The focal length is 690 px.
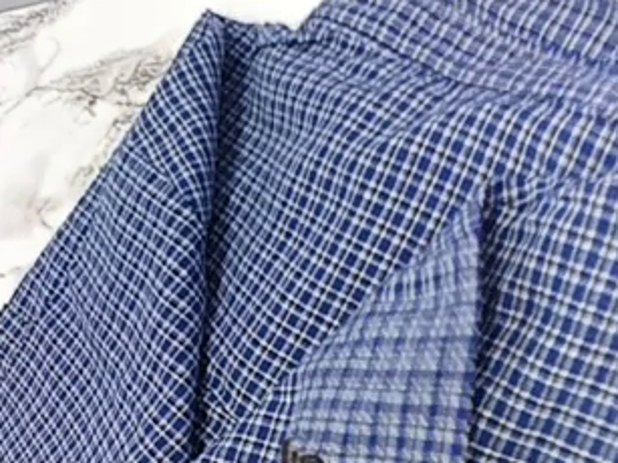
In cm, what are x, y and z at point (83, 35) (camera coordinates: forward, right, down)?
(39.8, -13.8, -12.0)

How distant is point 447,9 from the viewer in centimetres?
25.5

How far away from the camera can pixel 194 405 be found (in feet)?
0.770

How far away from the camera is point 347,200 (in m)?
0.229

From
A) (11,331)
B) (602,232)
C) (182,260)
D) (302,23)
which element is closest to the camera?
(602,232)

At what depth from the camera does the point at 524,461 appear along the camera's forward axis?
0.167 m

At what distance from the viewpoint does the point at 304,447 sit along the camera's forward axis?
0.656ft

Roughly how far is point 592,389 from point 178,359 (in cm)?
13.7

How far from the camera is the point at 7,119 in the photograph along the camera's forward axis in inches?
15.95

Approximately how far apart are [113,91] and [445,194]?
214mm

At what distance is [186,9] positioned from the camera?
354 mm

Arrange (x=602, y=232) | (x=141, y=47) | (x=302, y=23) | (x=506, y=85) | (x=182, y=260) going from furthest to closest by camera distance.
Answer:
(x=141, y=47) → (x=302, y=23) → (x=182, y=260) → (x=506, y=85) → (x=602, y=232)

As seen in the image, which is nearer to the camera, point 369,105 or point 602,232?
point 602,232

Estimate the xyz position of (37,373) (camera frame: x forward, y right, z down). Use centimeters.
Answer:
(28.8, -11.9, 6.5)

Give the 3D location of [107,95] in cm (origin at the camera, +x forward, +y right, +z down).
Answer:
(35.8, -10.8, -7.3)

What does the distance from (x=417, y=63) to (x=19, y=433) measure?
227 millimetres

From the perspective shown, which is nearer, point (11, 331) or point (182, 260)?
point (182, 260)

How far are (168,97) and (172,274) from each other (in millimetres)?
79

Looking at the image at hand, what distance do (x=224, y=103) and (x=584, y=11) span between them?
16.3cm

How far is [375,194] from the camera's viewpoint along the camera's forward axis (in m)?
0.223

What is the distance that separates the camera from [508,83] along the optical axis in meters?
0.219

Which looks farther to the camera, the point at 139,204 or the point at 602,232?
the point at 139,204

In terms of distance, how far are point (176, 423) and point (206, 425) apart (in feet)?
0.041
